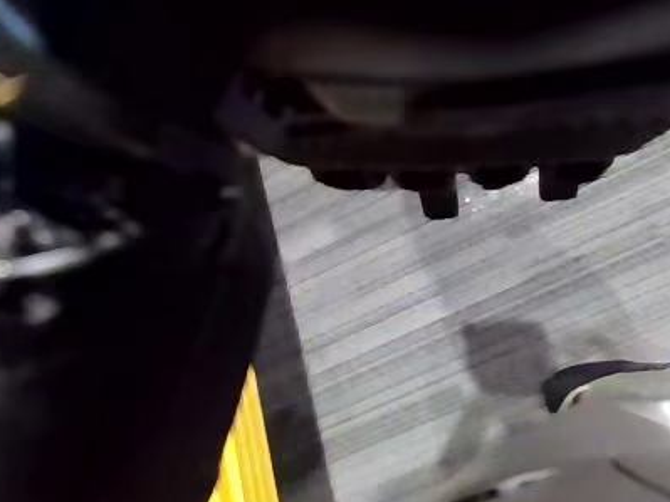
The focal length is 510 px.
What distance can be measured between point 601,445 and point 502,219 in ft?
1.77

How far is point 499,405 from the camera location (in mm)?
618

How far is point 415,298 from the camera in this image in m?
0.70

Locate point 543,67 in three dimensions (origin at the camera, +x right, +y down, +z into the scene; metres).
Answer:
(0.020, -0.018, 0.048)

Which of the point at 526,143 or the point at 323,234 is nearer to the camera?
the point at 526,143

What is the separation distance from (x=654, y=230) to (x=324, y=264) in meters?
0.45

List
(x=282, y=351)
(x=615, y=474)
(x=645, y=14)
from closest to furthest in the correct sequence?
1. (x=645, y=14)
2. (x=615, y=474)
3. (x=282, y=351)

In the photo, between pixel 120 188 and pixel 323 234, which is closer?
pixel 120 188

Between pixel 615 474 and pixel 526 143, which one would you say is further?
pixel 615 474

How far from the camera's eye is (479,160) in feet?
0.21

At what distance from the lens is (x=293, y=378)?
752mm

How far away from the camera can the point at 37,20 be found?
0.161ft

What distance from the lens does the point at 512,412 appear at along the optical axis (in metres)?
0.61

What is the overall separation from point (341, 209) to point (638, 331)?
448mm

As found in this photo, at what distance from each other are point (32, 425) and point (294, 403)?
2.374 feet

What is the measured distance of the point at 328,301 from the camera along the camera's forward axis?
2.496 ft

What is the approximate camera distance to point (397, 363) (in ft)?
2.27

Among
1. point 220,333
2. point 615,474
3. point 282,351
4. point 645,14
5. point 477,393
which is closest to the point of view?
point 645,14

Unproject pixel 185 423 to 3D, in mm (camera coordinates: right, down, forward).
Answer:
(-19, 22, 69)

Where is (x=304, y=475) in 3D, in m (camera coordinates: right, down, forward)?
(-0.041, 0.312, 0.709)

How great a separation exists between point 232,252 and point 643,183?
2.187ft

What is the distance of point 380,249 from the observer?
0.74 m

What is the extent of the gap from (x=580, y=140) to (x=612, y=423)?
0.18 meters
